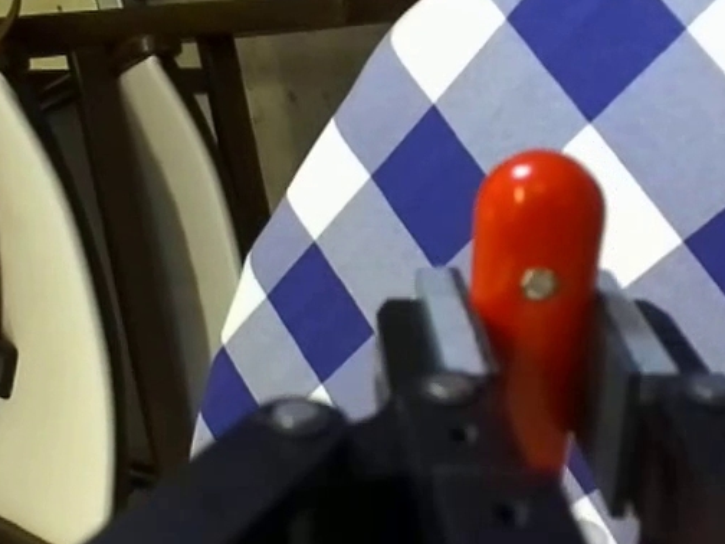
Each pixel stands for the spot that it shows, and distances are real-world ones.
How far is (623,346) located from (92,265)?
78.4 cm

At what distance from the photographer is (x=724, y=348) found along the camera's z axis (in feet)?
1.02

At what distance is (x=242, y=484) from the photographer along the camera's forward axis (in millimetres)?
109

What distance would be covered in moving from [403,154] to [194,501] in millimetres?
288

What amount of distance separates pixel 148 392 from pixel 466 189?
0.67 meters

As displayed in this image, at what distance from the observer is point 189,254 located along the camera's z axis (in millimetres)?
1018

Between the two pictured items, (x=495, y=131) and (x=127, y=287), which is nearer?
(x=495, y=131)

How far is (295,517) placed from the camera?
0.11 metres

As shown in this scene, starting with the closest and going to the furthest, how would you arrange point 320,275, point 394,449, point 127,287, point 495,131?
point 394,449 < point 495,131 < point 320,275 < point 127,287

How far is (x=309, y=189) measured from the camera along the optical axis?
42.2 centimetres

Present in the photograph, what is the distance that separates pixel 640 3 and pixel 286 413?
22.6 centimetres

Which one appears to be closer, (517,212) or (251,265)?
(517,212)

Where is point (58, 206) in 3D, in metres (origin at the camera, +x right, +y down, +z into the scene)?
(-0.256, -0.055, 0.874)

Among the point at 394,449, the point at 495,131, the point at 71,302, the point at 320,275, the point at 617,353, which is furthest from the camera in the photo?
the point at 71,302

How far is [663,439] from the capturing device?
0.438 ft

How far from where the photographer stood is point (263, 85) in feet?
4.91

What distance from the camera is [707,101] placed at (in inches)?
11.73

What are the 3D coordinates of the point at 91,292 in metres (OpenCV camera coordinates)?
(-0.228, 0.017, 0.878)

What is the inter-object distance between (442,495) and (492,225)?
61 millimetres

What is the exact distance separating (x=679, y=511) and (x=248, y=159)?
953 millimetres

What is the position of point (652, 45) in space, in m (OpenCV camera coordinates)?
(0.084, -0.066, 0.306)

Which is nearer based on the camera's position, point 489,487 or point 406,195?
point 489,487

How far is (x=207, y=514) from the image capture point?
10.3 centimetres
